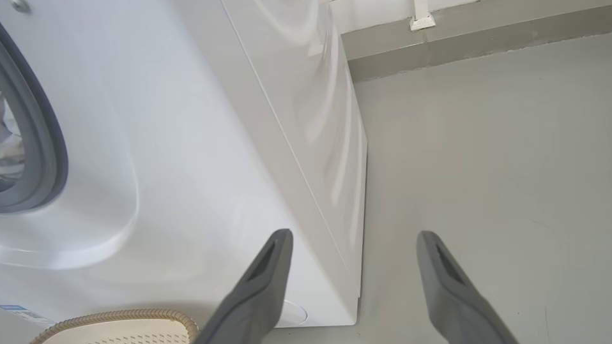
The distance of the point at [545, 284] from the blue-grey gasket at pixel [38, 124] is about 536 mm.
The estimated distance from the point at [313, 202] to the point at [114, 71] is 180 mm.
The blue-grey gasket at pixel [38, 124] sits 252 mm from the camera.
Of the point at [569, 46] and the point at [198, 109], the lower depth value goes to the point at [198, 109].
